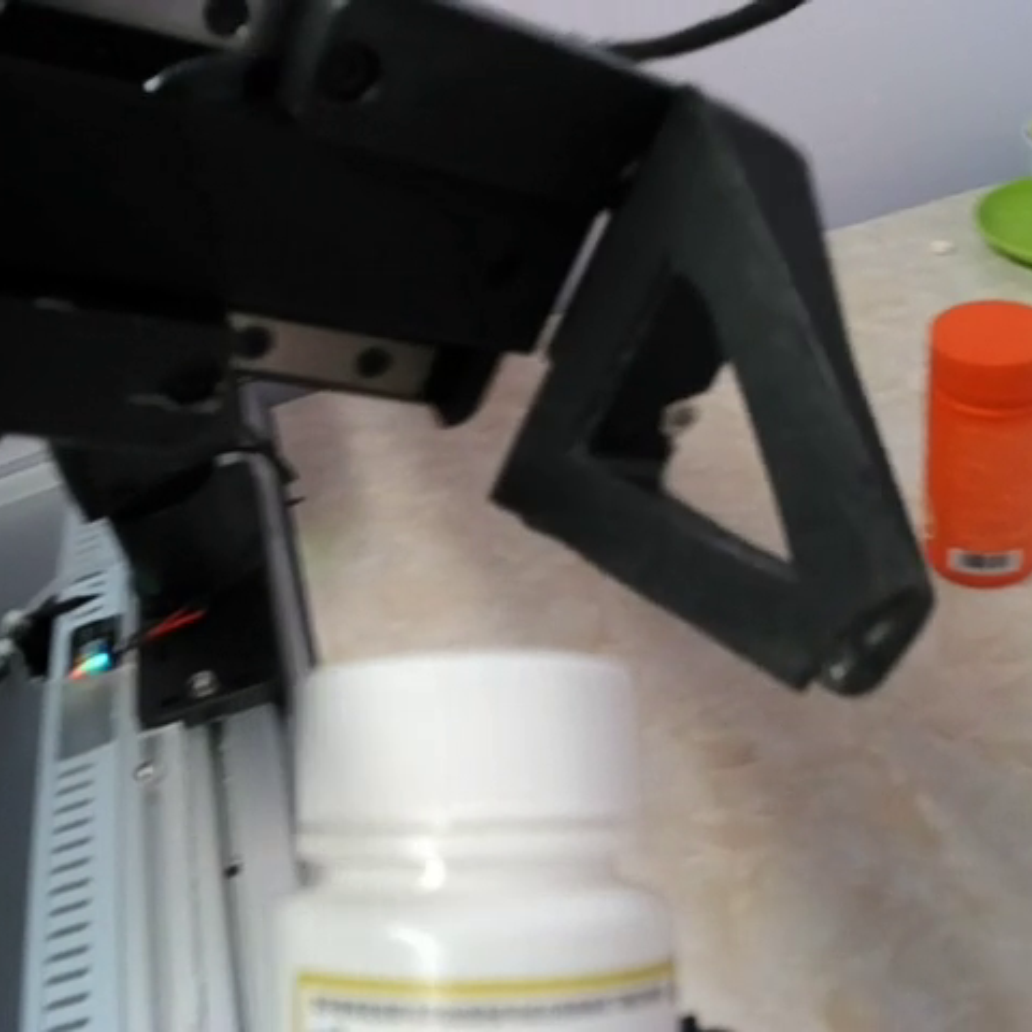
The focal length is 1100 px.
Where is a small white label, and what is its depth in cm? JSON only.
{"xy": [628, 1000], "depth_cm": 7.4}
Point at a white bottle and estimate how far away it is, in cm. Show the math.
Location: (465, 783)
Edge pixels: (297, 842), (618, 842)
Span in the image = 618 - 297 = 321 px
True span ~ 2.4 cm
Depth = focal length * true span / span in the image = 1100 * 2.4 / 321 = 8.2 cm
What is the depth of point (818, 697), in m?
0.403
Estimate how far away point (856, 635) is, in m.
0.109
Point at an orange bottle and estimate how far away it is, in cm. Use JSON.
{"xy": [996, 349], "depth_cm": 37.1}
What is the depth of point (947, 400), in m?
0.388
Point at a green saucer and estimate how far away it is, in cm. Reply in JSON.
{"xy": [1024, 226], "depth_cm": 65.7}
